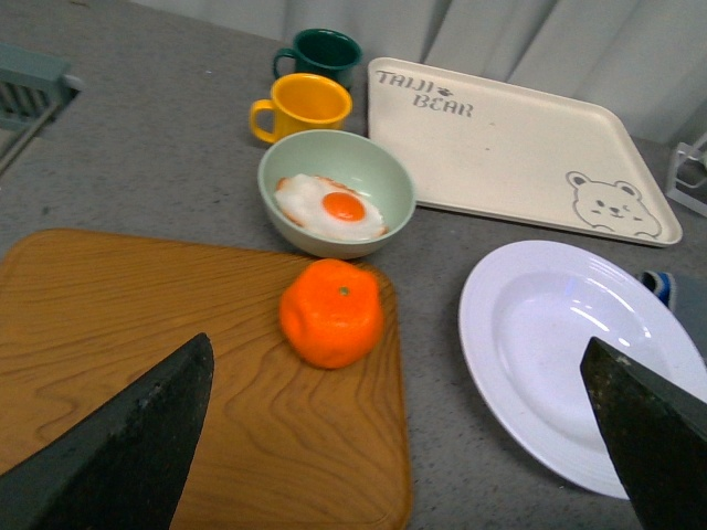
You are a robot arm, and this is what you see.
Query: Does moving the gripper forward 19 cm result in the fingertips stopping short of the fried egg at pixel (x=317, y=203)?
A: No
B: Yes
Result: B
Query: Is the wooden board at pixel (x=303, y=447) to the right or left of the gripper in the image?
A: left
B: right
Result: A
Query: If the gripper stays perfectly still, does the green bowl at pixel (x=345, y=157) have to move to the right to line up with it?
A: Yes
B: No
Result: A
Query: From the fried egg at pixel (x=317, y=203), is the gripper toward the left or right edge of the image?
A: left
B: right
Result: B
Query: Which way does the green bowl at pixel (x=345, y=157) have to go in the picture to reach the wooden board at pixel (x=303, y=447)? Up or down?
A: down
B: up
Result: A
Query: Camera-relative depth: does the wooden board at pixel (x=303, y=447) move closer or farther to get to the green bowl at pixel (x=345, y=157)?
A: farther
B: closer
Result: A
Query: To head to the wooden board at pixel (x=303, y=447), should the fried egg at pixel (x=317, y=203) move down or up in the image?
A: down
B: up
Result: A
